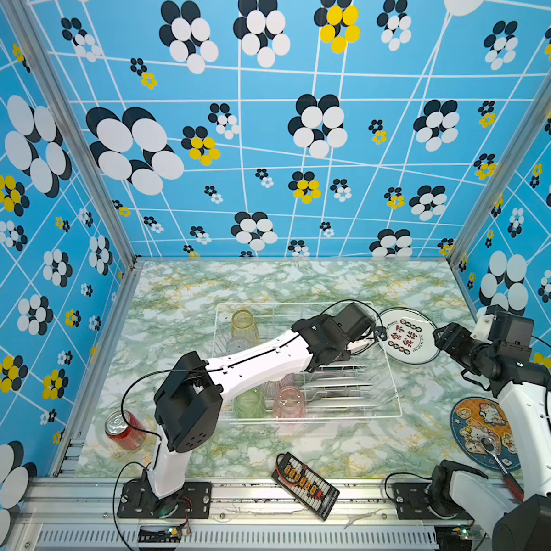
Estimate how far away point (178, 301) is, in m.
1.12
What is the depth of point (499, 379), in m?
0.56
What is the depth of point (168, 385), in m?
0.51
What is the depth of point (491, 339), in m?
0.63
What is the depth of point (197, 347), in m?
1.00
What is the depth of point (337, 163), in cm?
98.1
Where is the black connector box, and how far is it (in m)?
(303, 483), 0.754 m
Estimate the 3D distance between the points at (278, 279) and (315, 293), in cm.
13.5
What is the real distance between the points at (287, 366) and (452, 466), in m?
0.41
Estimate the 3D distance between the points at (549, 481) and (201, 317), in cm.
87.5
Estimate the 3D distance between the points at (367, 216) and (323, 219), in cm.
14.6
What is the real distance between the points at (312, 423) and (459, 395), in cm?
40.9
